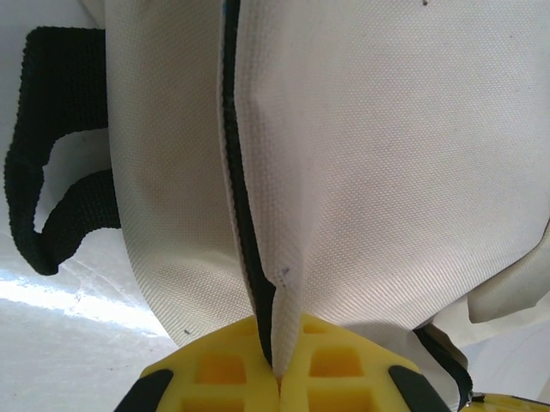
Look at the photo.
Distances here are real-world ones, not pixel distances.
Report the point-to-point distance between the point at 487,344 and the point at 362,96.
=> 39.0 cm
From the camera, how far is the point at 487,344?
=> The camera is 38.1 cm from the point at 487,344.
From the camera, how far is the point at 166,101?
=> About 9.7 cm from the camera.
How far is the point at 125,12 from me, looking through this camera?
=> Depth: 9.1 cm.
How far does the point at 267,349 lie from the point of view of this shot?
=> Looks like 7.0 cm.
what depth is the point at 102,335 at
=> Somewhere near 13.1 cm.
